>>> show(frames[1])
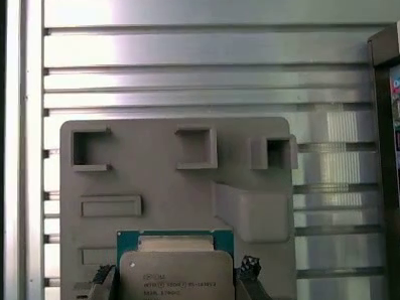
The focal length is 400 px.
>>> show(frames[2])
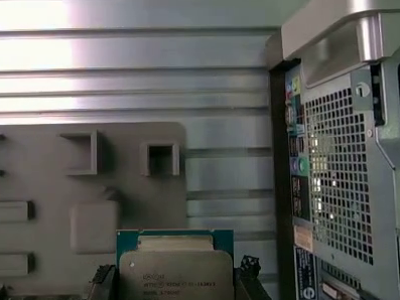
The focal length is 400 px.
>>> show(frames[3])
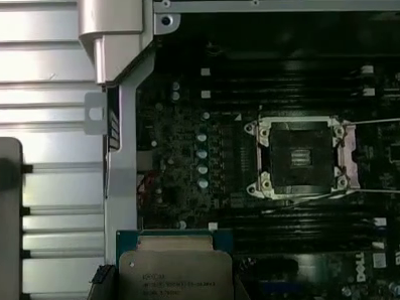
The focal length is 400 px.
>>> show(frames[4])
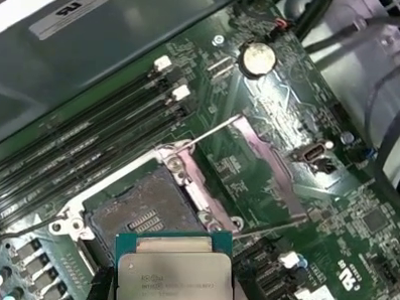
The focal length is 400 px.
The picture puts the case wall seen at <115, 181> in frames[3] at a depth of 8.5 inches.
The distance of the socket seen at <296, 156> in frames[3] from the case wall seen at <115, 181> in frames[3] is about 8.3 inches.
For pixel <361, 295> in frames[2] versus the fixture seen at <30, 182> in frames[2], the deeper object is the fixture seen at <30, 182> in frames[2].
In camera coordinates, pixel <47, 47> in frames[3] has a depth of 14.5 inches.
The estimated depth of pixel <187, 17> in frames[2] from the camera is 15.3 inches.
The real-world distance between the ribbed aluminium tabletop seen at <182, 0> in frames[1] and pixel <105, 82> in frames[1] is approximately 4.5 inches.
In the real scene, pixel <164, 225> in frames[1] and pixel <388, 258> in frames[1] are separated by 8.2 inches, point to point.
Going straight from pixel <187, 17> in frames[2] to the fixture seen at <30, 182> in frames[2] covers 8.6 inches.
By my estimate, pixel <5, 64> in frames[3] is 14.3 inches from the camera.
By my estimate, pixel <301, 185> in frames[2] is 14.1 inches from the camera.
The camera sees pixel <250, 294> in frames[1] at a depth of 5.4 inches.
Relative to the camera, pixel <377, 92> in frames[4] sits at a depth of 11.1 inches.
